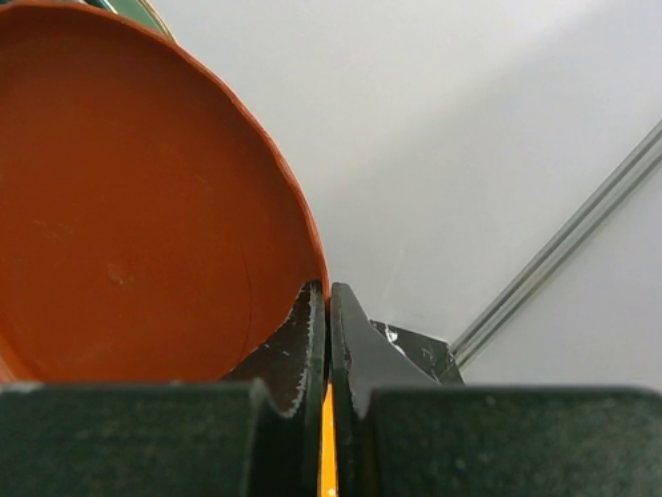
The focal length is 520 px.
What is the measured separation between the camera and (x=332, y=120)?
0.591m

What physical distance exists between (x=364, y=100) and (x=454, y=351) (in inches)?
18.78

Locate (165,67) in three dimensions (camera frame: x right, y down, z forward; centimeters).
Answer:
(-4.8, -5.3, 15.0)

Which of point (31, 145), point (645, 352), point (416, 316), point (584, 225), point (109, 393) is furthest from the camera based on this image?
point (416, 316)

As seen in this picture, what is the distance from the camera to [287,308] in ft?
0.546

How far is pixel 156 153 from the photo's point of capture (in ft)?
0.544

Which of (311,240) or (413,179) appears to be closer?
(311,240)

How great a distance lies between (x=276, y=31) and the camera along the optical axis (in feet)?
1.700

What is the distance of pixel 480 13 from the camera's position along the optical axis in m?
0.535

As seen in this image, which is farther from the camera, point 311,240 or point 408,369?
point 311,240

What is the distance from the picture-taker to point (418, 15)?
20.75 inches

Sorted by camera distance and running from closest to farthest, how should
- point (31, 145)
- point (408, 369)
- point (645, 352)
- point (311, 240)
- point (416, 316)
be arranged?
point (408, 369)
point (311, 240)
point (31, 145)
point (645, 352)
point (416, 316)

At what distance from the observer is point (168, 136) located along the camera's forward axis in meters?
0.162

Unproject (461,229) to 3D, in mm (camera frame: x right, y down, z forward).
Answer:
(182, -26, 725)

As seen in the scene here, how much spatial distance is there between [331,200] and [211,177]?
1.650 feet

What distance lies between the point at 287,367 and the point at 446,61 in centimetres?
54.4

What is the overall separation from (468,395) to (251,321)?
0.147 metres

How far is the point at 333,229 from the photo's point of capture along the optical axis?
2.276 ft

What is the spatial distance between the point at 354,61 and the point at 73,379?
17.58 inches

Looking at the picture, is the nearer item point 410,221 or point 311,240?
point 311,240

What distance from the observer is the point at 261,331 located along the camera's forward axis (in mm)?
174

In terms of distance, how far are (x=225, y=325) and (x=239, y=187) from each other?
4.9cm

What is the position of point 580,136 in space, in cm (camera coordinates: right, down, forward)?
(31.6, -14.2, 65.1)
